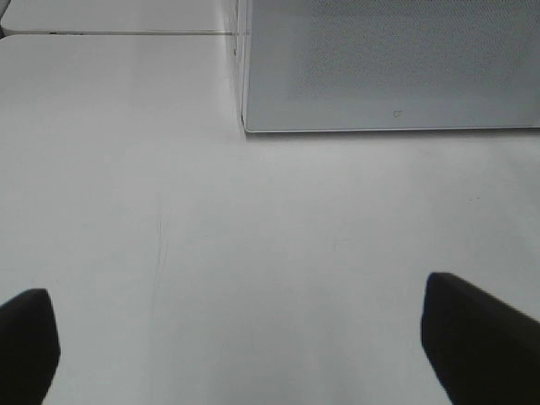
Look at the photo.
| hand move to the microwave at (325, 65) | 9.0 cm right / 3.7 cm up / 38.4 cm forward |
